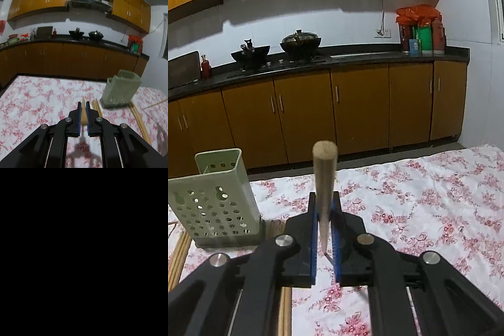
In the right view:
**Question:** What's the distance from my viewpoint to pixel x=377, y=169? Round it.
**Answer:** About 0.5m

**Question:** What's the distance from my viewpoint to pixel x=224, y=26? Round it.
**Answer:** About 1.4m

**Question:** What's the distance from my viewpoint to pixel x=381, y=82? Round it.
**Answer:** About 1.4m

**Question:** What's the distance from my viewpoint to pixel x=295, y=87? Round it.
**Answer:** About 1.3m

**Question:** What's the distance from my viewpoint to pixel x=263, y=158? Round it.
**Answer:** About 1.6m

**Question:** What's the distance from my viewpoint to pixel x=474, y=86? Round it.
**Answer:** About 1.4m

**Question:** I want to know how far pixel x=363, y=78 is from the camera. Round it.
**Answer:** About 1.4m

